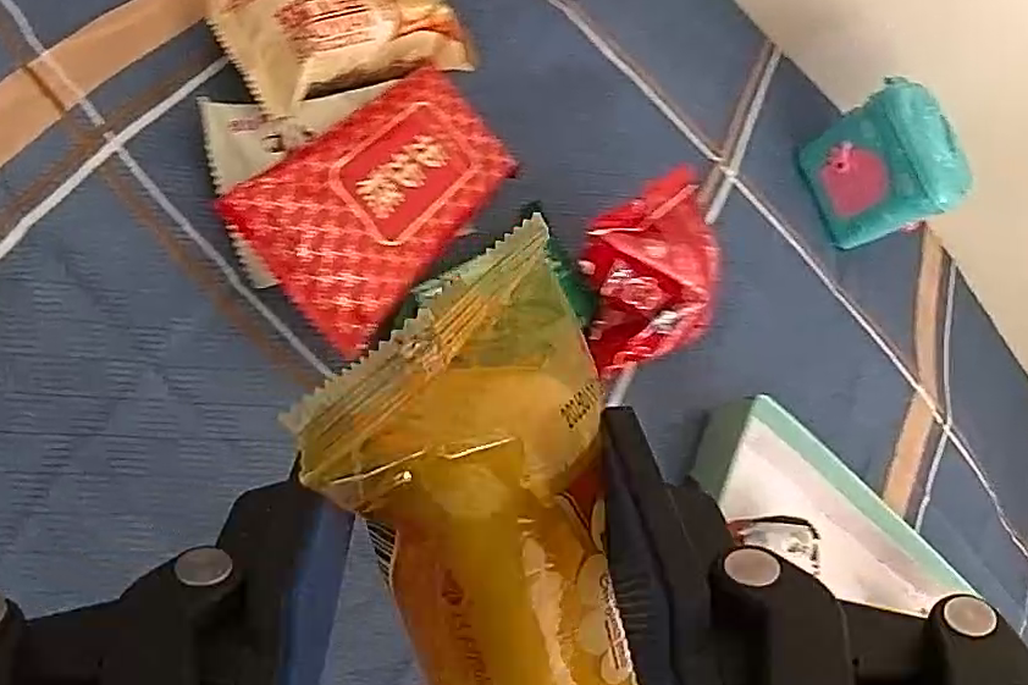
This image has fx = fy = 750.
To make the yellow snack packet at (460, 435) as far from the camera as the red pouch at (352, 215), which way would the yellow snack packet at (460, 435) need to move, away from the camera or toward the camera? Away from the camera.
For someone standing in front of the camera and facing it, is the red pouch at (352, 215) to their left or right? Right.
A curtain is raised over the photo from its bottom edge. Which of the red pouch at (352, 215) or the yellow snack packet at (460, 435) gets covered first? The yellow snack packet.
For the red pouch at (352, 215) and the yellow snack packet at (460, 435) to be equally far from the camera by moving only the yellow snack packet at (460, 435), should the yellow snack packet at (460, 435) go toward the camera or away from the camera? Away from the camera.
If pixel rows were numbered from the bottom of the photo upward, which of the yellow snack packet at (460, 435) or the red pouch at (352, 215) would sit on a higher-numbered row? The red pouch.
